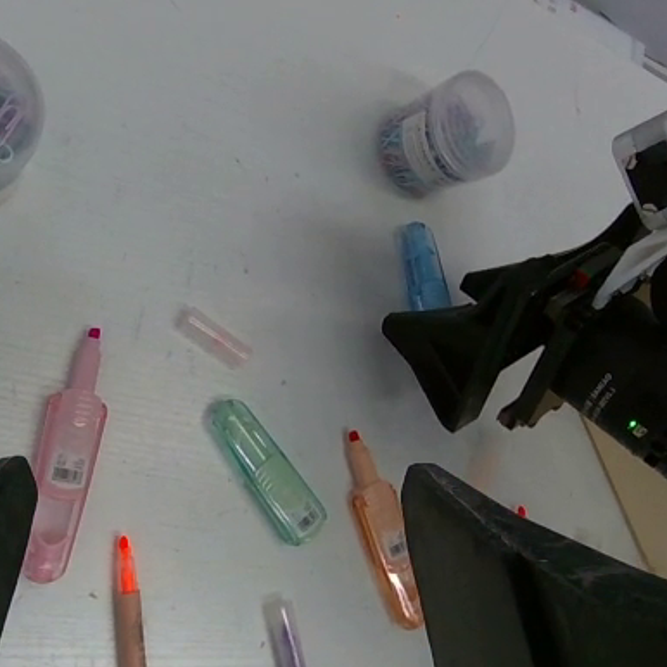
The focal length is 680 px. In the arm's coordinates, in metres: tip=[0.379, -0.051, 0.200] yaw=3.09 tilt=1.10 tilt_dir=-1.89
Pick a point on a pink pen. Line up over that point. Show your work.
Pink pen: at (73, 415)
Going straight down, the gripper lands at: (49, 489)
Gap right in the picture: about 0.008 m
Gap up in the picture: about 0.032 m
Picture right, in the arm's axes = (cos(yaw), sin(yaw)) = (cos(3.09), sin(3.09)) = (-0.999, 0.052)
Picture up, in the arm's axes = (-sin(yaw), cos(yaw)) = (-0.052, -0.999)
Move = gap right * picture right + gap up * picture up = 0.008 * (-0.999, 0.052) + 0.032 * (-0.052, -0.999) = (-0.010, -0.032) m
Goal = tip + move = (0.379, -0.051) + (-0.010, -0.032) = (0.369, -0.083) m
Length of the move = sqrt((-0.010)^2 + (-0.032)^2) = 0.034 m
Lined up before moving (within 0.02 m)? 0.034 >= 0.02, so no
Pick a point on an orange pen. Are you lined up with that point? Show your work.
Orange pen: at (127, 593)
Going straight down, the gripper lands at: (49, 489)
Gap right in the picture: about 0.039 m
Gap up in the picture: about -0.048 m
Picture right, in the arm's axes = (cos(yaw), sin(yaw)) = (cos(3.09), sin(3.09)) = (-0.999, 0.052)
Picture up, in the arm's axes = (-sin(yaw), cos(yaw)) = (-0.052, -0.999)
Move = gap right * picture right + gap up * picture up = 0.039 * (-0.999, 0.052) + (-0.048) * (-0.052, -0.999) = (-0.036, 0.050) m
Goal = tip + move = (0.379, -0.051) + (-0.036, 0.050) = (0.343, -0.001) m
Length of the move = sqrt((-0.036)^2 + 0.050^2) = 0.062 m
Lined up (within 0.02 m)? 0.062 >= 0.02, so no
